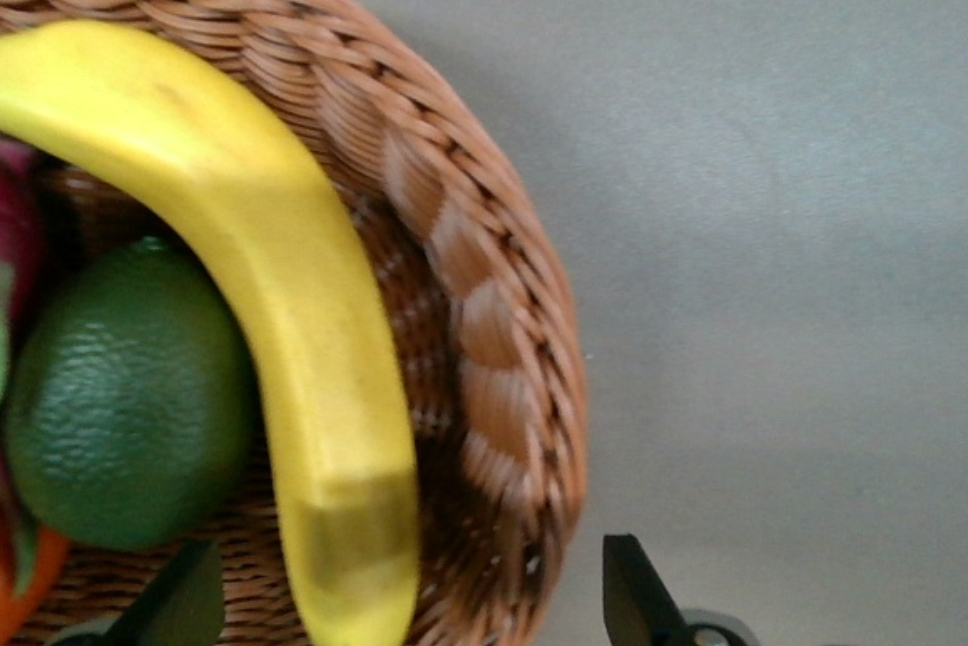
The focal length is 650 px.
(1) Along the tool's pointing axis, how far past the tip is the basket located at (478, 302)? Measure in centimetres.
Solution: 0.8 centimetres
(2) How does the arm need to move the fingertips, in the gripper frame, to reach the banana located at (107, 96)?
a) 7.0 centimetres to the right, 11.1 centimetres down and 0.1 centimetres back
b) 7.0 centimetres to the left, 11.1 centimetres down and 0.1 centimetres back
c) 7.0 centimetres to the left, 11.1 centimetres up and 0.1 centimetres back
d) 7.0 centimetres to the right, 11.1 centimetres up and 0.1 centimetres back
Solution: c
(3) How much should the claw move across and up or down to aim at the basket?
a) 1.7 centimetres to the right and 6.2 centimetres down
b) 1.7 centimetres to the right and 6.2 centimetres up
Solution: b
